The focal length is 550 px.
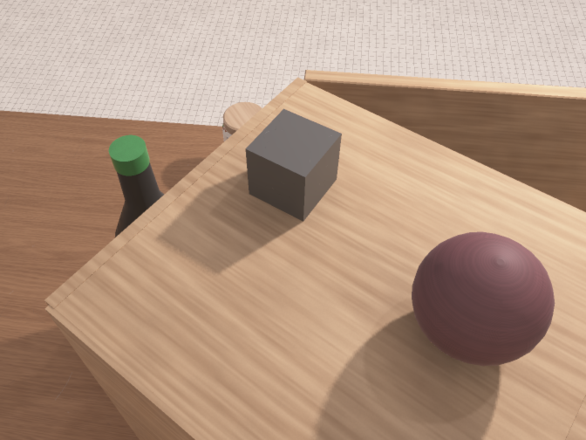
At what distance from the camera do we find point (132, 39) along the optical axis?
2073mm

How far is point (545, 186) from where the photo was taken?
0.536 metres

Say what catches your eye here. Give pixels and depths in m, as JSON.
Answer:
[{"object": "block", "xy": [293, 163], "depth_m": 0.347}, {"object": "ball", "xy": [482, 299], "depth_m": 0.269}]

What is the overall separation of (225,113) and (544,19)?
1857 millimetres

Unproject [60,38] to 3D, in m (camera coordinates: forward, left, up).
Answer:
(2.076, 0.892, 0.695)

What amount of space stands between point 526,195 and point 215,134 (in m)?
0.576

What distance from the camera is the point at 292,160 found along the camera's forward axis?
1.144 ft

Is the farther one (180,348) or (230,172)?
(230,172)

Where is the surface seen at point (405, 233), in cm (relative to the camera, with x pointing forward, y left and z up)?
(37.1, -7.4, -0.9)

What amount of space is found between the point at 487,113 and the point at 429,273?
9.34 inches

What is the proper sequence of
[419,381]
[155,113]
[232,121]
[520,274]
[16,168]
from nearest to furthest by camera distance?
[520,274] < [419,381] < [232,121] < [16,168] < [155,113]

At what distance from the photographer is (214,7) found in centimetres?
220.2

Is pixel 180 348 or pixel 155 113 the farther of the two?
pixel 155 113

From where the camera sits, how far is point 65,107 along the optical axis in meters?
1.840

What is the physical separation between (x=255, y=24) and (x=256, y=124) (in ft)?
6.007

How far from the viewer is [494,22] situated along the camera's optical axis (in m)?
2.138

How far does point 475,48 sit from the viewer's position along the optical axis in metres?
2.041

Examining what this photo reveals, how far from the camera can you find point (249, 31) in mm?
2103
